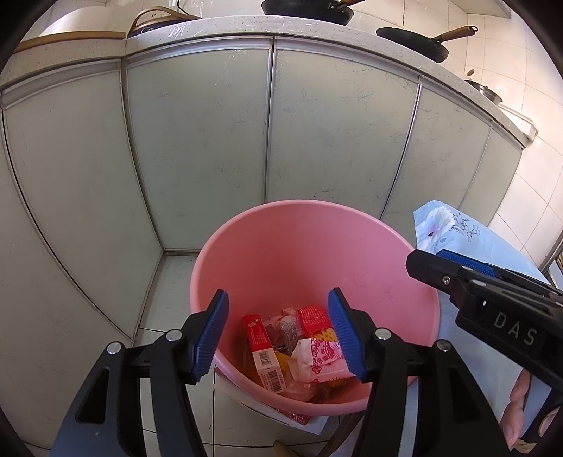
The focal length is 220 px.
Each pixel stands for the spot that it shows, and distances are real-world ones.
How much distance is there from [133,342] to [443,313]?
2.329 ft

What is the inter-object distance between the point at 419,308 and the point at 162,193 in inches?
25.94

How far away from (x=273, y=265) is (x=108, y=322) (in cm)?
44.7

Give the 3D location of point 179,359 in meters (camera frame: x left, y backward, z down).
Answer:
(0.037, -0.064, 0.044)

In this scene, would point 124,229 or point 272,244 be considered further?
point 124,229

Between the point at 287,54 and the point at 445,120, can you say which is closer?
the point at 287,54

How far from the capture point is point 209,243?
0.186m

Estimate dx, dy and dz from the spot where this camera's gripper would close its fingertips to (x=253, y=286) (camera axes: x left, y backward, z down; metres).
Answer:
(0.035, -0.148, 0.028)

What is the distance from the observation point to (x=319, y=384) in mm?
205

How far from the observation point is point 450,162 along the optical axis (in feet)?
1.748

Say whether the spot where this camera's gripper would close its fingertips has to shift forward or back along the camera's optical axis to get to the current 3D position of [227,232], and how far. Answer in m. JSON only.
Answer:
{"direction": "forward", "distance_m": 0.075}

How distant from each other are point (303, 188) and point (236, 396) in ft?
1.738

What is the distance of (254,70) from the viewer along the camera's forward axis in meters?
0.375

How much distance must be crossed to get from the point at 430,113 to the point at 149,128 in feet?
2.519

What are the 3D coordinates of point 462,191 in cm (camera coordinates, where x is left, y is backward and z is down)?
(-71.0, -61.0, -18.5)

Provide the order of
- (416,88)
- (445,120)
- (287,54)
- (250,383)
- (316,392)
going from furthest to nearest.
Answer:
1. (445,120)
2. (416,88)
3. (287,54)
4. (316,392)
5. (250,383)

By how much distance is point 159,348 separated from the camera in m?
0.063

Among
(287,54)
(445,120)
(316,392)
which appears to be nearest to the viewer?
(316,392)

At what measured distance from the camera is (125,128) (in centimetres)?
40.5

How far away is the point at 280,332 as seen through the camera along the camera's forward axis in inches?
11.71

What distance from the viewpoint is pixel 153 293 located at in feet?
2.086

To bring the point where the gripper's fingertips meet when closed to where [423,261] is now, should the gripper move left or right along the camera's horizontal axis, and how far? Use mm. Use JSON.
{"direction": "right", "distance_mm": 87}

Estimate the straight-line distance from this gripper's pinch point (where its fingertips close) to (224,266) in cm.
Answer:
9.4

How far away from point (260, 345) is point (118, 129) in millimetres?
565

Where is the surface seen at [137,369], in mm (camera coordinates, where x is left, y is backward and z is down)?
(54, -58, 50)

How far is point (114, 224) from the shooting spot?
0.423m

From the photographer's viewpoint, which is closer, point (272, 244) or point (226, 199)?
point (272, 244)
